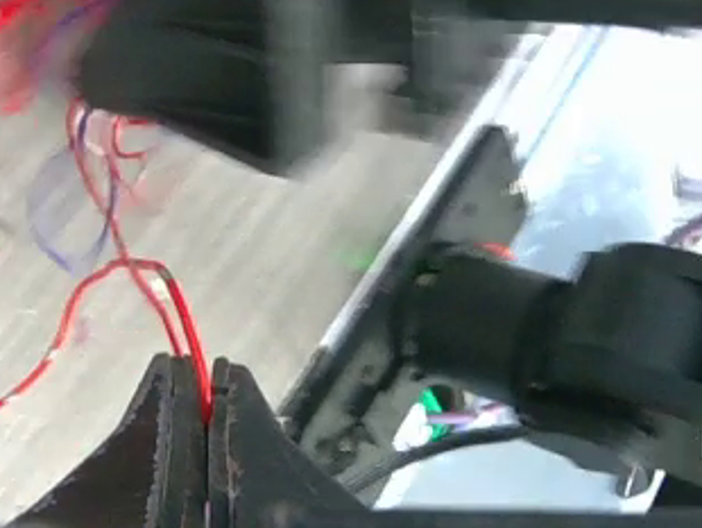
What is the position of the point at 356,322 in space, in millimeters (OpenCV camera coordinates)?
(2, 26, 402)

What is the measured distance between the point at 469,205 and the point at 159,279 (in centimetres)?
19.7

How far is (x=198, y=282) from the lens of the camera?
31.5cm

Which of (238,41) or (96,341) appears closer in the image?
(238,41)

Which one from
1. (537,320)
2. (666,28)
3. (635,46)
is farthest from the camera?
(635,46)

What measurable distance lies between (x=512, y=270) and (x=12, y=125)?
0.241 m

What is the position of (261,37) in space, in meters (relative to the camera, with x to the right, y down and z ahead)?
(-0.019, -0.046, 0.182)

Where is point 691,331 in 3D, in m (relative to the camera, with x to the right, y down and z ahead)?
(0.123, 0.025, 0.344)

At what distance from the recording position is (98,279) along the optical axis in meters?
0.277

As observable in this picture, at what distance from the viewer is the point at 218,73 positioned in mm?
193

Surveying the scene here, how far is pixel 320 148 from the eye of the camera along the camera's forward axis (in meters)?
0.182

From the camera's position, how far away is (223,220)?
319 mm

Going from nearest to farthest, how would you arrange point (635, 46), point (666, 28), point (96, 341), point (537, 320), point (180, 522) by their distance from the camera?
1. point (180, 522)
2. point (666, 28)
3. point (96, 341)
4. point (537, 320)
5. point (635, 46)

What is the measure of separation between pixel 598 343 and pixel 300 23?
22.4 cm

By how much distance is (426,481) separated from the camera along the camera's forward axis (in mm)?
500

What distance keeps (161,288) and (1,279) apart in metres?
0.066

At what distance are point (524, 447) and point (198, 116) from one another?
442 millimetres

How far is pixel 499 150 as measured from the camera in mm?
462

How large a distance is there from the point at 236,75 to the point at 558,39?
0.352 m

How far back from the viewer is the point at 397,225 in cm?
41.5

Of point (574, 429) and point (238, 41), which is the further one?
point (574, 429)

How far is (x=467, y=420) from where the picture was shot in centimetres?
47.8

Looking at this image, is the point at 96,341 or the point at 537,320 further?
the point at 537,320
